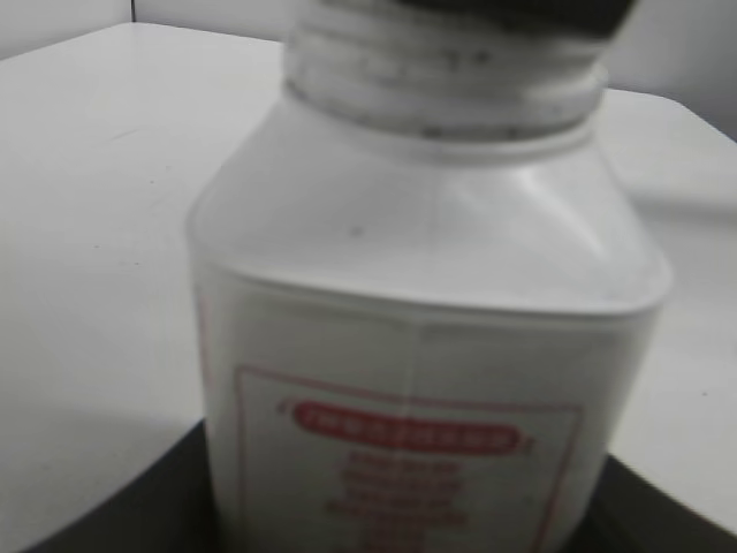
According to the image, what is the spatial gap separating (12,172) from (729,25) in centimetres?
62.3

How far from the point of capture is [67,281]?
20.6 cm

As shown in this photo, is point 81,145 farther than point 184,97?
No

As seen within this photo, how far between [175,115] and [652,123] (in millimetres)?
388

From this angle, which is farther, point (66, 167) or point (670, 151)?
point (670, 151)

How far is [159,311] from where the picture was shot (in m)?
0.20

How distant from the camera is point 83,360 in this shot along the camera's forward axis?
0.17 meters

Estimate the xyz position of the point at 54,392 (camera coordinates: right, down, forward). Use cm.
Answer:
(-8.9, 3.8, 16.1)

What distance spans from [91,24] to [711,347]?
1.892ft

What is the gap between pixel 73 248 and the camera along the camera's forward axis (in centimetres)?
22.6

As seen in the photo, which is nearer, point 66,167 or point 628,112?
point 66,167

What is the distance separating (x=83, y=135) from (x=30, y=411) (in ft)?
0.71

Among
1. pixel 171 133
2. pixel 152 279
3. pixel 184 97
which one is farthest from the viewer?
pixel 184 97

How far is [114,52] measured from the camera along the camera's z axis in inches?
19.01

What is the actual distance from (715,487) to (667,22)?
0.53 metres

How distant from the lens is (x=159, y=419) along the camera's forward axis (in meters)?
0.16

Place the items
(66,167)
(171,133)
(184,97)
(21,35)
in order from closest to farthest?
(66,167), (171,133), (184,97), (21,35)

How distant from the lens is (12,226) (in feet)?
0.77

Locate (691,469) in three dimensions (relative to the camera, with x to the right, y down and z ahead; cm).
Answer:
(9.4, 6.2, 16.6)

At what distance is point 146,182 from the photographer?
28.3 cm

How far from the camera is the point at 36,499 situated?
13.3cm

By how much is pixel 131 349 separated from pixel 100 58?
1.206 ft

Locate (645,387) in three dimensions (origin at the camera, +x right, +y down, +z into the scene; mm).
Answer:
(95, 45, 197)
